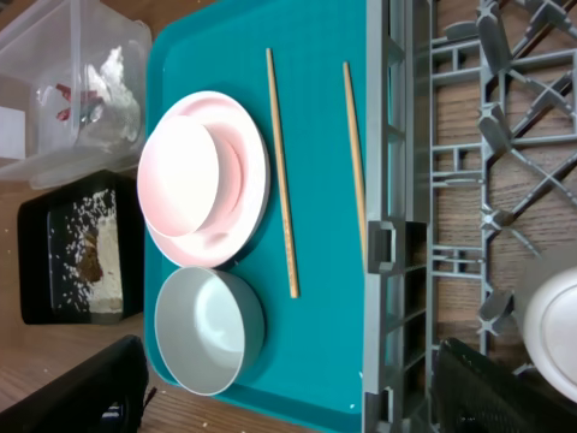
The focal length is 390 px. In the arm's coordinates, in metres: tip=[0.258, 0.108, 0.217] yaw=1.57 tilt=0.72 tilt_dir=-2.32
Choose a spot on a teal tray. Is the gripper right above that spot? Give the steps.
Teal tray: pixel (301, 384)
Where the gripper would land: (453, 273)
Error right in the picture ≈ -0.135 m
Error up in the picture ≈ -0.111 m
Picture right, in the arm's axes = (cos(yaw), sin(yaw)) = (cos(1.57), sin(1.57)) = (0.001, 1.000)
Picture up, in the arm's axes = (-sin(yaw), cos(yaw)) = (-1.000, 0.001)
Move = error right * picture right + error up * picture up = -0.135 * (0.001, 1.000) + (-0.111) * (-1.000, 0.001) = (0.111, -0.135) m
Target = tip + move = (0.258, 0.108) + (0.111, -0.135) = (0.369, -0.027) m
Length of the move = sqrt(0.111^2 + (-0.135)^2) = 0.175 m
Lined up (within 0.02 m)? 0.175 >= 0.02, so no
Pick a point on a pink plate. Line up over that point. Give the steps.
Pink plate: pixel (202, 248)
Where the gripper would land: (453, 273)
Error right in the picture ≈ -0.249 m
Error up in the picture ≈ 0.010 m
Picture right, in the arm's axes = (cos(yaw), sin(yaw)) = (cos(1.57), sin(1.57)) = (0.001, 1.000)
Picture up, in the arm's axes = (-sin(yaw), cos(yaw)) = (-1.000, 0.001)
Move = error right * picture right + error up * picture up = -0.249 * (0.001, 1.000) + 0.010 * (-1.000, 0.001) = (-0.010, -0.249) m
Target = tip + move = (0.258, 0.108) + (-0.010, -0.249) = (0.248, -0.141) m
Length of the move = sqrt((-0.010)^2 + (-0.249)^2) = 0.249 m
Already lined up (within 0.02 m)? 0.249 >= 0.02, so no
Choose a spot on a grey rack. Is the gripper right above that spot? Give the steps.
Grey rack: pixel (405, 49)
Where the gripper would land: (453, 273)
Error right in the picture ≈ -0.019 m
Error up in the picture ≈ 0.147 m
Picture right, in the arm's axes = (cos(yaw), sin(yaw)) = (cos(1.57), sin(1.57)) = (0.001, 1.000)
Picture up, in the arm's axes = (-sin(yaw), cos(yaw)) = (-1.000, 0.001)
Move = error right * picture right + error up * picture up = -0.019 * (0.001, 1.000) + 0.147 * (-1.000, 0.001) = (-0.147, -0.019) m
Target = tip + move = (0.258, 0.108) + (-0.147, -0.019) = (0.111, 0.089) m
Length of the move = sqrt((-0.147)^2 + (-0.019)^2) = 0.148 m
Lined up (within 0.02 m)? 0.148 >= 0.02, so no
